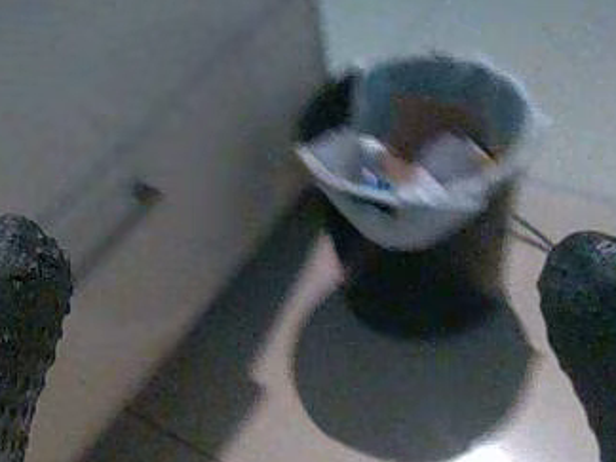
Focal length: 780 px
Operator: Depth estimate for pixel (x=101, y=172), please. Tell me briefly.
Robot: Along the camera's viewing axis, pixel (x=101, y=172) is 633 millimeters out.
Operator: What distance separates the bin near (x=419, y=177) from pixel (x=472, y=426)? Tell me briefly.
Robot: The Euclidean distance from the bin near (x=419, y=177) to pixel (x=472, y=426) measures 271 millimeters.
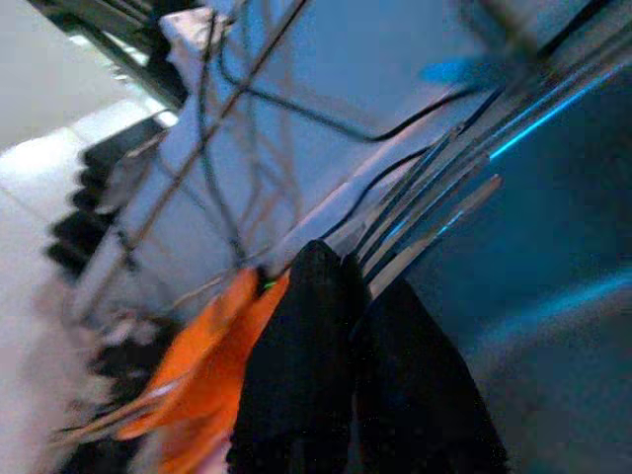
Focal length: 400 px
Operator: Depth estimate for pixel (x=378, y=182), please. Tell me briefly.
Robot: Along the camera's viewing axis, pixel (x=378, y=182) is 428 millimeters out.
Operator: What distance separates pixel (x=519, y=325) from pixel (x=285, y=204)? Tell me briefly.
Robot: The Euclidean distance from pixel (x=519, y=325) to pixel (x=285, y=204) measures 286 millimeters.
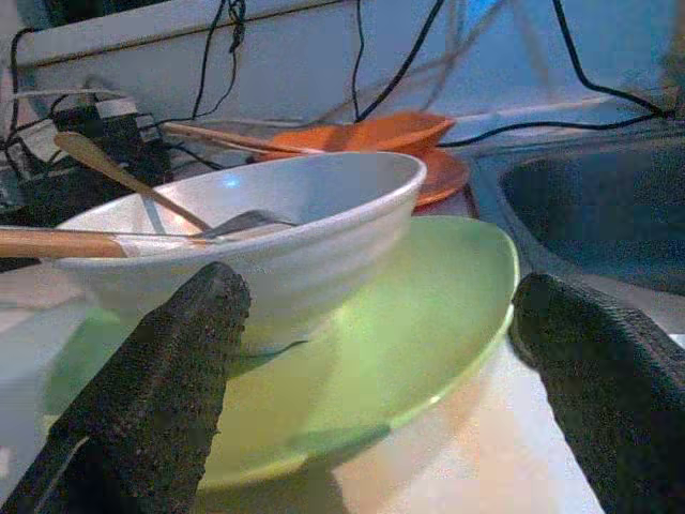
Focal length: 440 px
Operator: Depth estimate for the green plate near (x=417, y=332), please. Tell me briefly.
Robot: Along the camera's viewing axis, the green plate near (x=417, y=332) is 189 millimeters out.
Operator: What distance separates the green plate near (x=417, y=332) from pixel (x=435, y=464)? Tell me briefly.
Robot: The Euclidean distance from the green plate near (x=417, y=332) to pixel (x=435, y=464) measures 61 millimeters.
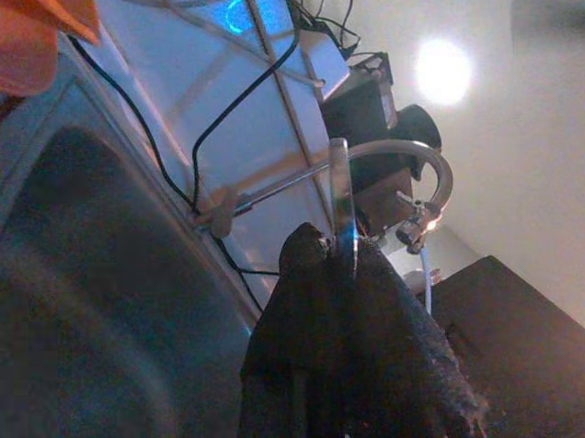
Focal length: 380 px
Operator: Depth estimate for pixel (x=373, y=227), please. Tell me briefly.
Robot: Along the camera's viewing axis, pixel (x=373, y=227) is 708 millimeters out.
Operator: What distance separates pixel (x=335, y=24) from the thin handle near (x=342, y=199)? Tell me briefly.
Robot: The Euclidean distance from pixel (x=335, y=24) to the thin handle near (x=342, y=199) measures 473 millimeters.
